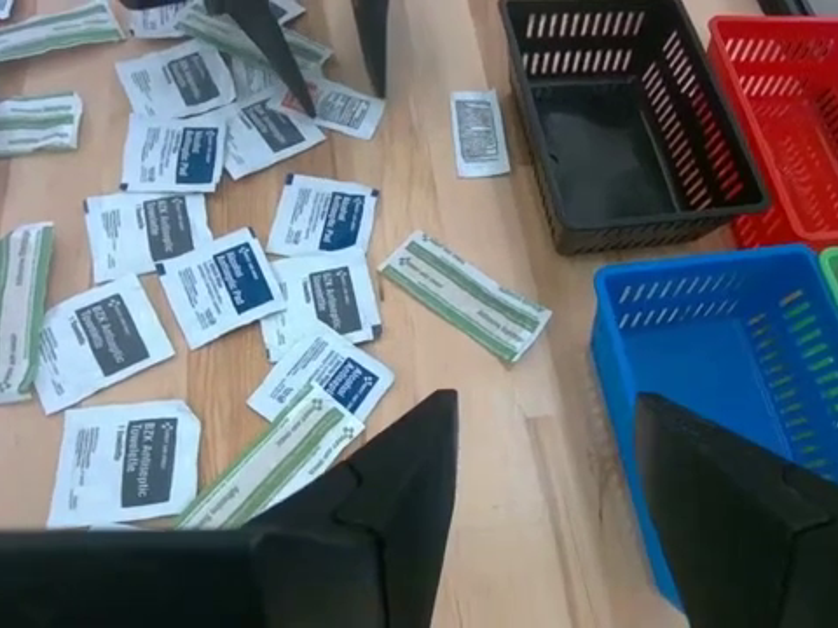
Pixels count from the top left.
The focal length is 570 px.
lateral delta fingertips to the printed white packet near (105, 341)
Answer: Left: 19.0 cm
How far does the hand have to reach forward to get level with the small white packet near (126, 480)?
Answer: 10.4 cm
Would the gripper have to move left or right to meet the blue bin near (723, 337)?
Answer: Right
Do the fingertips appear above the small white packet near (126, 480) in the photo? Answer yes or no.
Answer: Yes
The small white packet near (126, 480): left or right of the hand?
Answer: Left
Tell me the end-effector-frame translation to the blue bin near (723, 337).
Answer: Right: 11.5 cm; down: 6.3 cm; forward: 18.8 cm
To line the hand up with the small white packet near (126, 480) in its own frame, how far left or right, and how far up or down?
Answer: Left: 16.6 cm; down: 9.5 cm
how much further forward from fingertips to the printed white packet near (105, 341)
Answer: 14.5 cm
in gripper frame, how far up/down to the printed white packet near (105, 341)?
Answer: Down: 4.7 cm
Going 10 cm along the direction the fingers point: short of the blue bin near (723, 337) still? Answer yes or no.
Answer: Yes
